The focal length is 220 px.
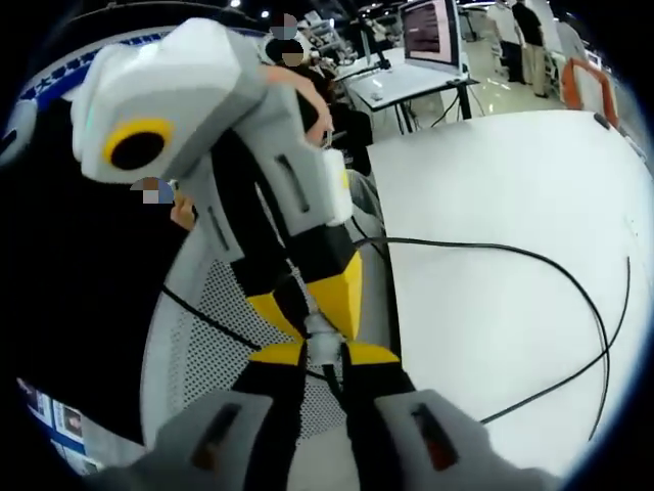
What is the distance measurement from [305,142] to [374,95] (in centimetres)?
49.1

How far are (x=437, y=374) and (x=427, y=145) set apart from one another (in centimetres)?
48.2

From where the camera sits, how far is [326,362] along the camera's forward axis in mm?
103

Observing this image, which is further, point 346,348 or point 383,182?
point 383,182

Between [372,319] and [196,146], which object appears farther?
[372,319]

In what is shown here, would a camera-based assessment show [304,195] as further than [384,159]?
No

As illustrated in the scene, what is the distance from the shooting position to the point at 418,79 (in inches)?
15.12

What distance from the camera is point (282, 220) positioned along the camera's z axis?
0.090m

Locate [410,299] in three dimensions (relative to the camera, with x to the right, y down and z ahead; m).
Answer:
(0.114, 0.071, 0.273)

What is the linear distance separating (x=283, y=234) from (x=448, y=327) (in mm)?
242

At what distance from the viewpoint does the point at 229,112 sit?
6.2 cm

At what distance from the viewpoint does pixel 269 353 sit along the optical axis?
0.090 meters

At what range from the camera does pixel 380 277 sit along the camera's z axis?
1.067 ft

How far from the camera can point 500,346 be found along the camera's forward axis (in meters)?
0.176

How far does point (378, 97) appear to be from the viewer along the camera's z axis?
39.8cm

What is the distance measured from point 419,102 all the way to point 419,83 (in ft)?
6.828

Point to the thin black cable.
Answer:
(531, 254)

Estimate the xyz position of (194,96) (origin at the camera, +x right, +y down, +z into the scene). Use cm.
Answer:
(-4.0, -4.5, 4.4)
